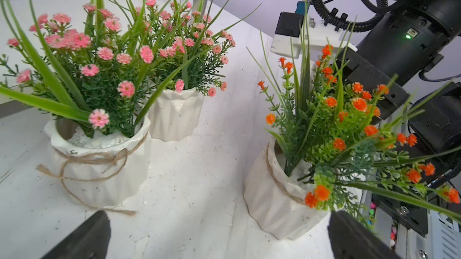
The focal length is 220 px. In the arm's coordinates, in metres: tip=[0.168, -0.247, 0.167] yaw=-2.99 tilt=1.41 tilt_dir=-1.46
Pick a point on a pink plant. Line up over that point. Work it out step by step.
Pink plant: at (99, 117)
Spot straight below the gripper: below the picture
Offset right in the picture ≈ -0.076 m
Offset up in the picture ≈ 0.056 m
Picture right, in the arm's axes = (cos(yaw), sin(yaw)) = (cos(-2.99), sin(-2.99)) = (-0.989, -0.151)
Picture up, in the arm's axes = (-sin(yaw), cos(yaw)) = (0.151, -0.989)
Move = offset right * picture right + offset up * picture up = -0.076 * (-0.989, -0.151) + 0.056 * (0.151, -0.989) = (0.084, -0.044) m
New position = tip + move = (0.168, -0.247) + (0.084, -0.044) = (0.252, -0.291) m
Length of the move = sqrt(0.084^2 + (-0.044)^2) = 0.095 m
Lined up before the move (within 0.02 m)? 0.095 >= 0.02, so no
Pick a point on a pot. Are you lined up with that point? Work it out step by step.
Pot: at (281, 213)
Spot straight below the gripper: below the picture
Offset right in the picture ≈ 0.092 m
Offset up in the picture ≈ 0.071 m
Picture right, in the arm's axes = (cos(yaw), sin(yaw)) = (cos(-2.99), sin(-2.99)) = (-0.989, -0.151)
Picture up, in the arm's axes = (-sin(yaw), cos(yaw)) = (0.151, -0.989)
Move = offset right * picture right + offset up * picture up = 0.092 * (-0.989, -0.151) + 0.071 * (0.151, -0.989) = (-0.080, -0.084) m
New position = tip + move = (0.168, -0.247) + (-0.080, -0.084) = (0.088, -0.331) m
Length of the move = sqrt((-0.080)^2 + (-0.084)^2) = 0.116 m
Lined up (within 0.02 m)? 0.116 >= 0.02, so no
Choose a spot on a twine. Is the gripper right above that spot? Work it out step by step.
Twine: at (97, 158)
Spot straight below the gripper: below the picture
Offset right in the picture ≈ -0.089 m
Offset up in the picture ≈ 0.073 m
Picture right, in the arm's axes = (cos(yaw), sin(yaw)) = (cos(-2.99), sin(-2.99)) = (-0.989, -0.151)
Picture up, in the arm's axes = (-sin(yaw), cos(yaw)) = (0.151, -0.989)
Move = offset right * picture right + offset up * picture up = -0.089 * (-0.989, -0.151) + 0.073 * (0.151, -0.989) = (0.099, -0.059) m
New position = tip + move = (0.168, -0.247) + (0.099, -0.059) = (0.267, -0.306) m
Length of the move = sqrt(0.099^2 + (-0.059)^2) = 0.115 m
Lined up (within 0.02 m)? 0.115 >= 0.02, so no
